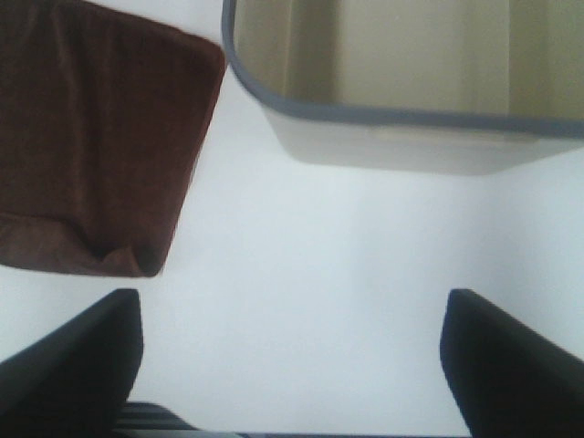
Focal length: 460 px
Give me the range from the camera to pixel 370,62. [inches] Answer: 17.5
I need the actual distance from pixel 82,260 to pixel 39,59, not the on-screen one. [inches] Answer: 7.8
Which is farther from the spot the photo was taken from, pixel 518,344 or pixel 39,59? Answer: pixel 39,59
